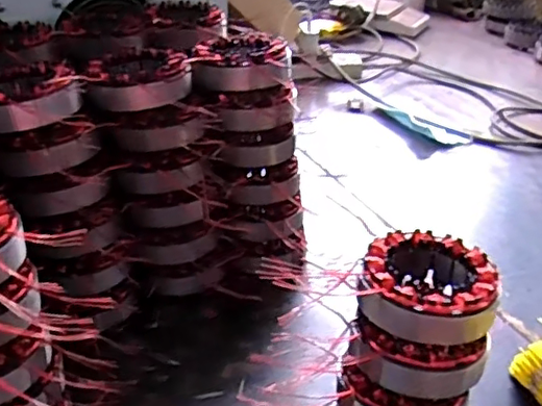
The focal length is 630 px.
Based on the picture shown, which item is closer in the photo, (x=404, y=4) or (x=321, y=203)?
(x=321, y=203)

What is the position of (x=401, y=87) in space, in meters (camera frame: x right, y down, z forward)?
(0.240, -0.211, 1.155)

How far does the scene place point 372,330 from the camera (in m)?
0.399

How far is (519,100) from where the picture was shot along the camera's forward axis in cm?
108.1

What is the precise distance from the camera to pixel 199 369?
20.79 inches

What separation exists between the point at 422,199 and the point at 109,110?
48.8 cm

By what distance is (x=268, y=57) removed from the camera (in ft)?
1.780

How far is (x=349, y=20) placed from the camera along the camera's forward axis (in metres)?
1.402

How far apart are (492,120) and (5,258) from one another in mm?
840

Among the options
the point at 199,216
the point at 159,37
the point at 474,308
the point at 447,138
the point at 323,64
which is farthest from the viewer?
the point at 323,64

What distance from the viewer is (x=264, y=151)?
23.48 inches

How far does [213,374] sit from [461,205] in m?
0.450

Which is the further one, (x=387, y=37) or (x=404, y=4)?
(x=404, y=4)

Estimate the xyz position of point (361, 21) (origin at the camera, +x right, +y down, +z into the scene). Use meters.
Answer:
(0.201, -0.406, 1.403)

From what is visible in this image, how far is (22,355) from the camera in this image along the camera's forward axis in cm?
39.1

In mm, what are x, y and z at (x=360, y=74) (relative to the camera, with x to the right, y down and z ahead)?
(164, -237, 1159)

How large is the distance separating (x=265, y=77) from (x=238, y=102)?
0.040m

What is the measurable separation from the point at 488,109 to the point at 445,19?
0.611 meters

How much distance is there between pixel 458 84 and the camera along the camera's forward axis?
115.0 centimetres

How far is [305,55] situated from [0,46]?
2.132 ft

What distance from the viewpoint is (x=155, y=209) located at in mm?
553

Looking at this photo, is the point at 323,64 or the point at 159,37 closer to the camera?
the point at 159,37

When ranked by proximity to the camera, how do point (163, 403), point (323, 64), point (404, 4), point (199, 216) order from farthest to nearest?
point (404, 4)
point (323, 64)
point (199, 216)
point (163, 403)
